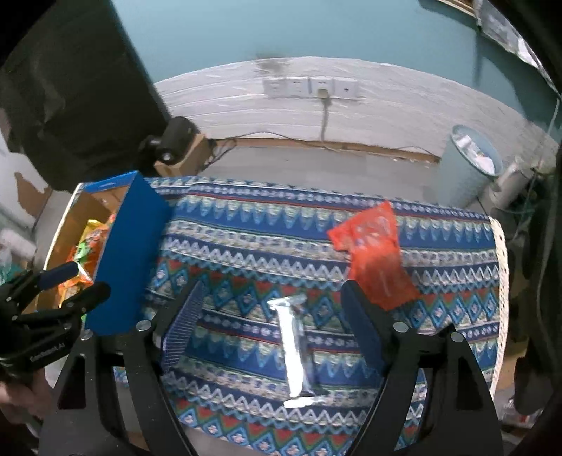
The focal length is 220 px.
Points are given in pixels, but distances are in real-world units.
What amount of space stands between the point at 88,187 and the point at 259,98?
67.1cm

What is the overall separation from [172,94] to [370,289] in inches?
39.87

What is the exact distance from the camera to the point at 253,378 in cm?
23.6

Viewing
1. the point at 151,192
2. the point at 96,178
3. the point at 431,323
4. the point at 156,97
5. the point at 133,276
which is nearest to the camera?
the point at 431,323

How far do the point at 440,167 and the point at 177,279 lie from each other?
34.96 inches

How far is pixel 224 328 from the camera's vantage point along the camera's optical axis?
0.902 feet

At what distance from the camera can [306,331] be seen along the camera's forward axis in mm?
263

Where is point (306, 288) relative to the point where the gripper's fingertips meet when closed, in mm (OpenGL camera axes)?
(46, -48, -161)

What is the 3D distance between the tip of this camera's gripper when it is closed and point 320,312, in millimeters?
176

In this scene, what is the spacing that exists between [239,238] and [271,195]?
8.4 cm

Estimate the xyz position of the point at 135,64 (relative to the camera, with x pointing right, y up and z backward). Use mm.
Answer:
(-558, 667, -562)

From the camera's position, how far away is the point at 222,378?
237 mm

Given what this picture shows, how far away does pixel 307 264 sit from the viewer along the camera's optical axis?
302 millimetres

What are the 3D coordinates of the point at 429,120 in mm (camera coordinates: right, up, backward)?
(598, 406, -586)

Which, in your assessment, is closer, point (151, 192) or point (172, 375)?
point (172, 375)

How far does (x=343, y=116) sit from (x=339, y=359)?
0.790 metres

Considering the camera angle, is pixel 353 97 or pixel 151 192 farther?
pixel 353 97

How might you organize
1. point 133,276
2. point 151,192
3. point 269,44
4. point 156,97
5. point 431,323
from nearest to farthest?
point 431,323 < point 133,276 < point 151,192 < point 269,44 < point 156,97

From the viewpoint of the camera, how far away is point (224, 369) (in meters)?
0.244

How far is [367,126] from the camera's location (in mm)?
727

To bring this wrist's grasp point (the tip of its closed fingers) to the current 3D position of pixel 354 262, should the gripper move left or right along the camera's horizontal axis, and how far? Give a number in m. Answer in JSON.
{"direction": "right", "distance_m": 0.103}

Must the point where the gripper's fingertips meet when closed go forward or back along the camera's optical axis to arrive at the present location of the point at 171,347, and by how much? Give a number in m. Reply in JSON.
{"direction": "back", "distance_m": 0.060}

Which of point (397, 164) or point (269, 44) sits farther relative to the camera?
point (397, 164)

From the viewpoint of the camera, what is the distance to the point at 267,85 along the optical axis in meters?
0.675

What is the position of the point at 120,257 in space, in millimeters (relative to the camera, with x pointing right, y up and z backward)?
(-220, -44, -257)

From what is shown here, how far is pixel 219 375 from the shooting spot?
0.784 feet

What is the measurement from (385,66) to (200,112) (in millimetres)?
780
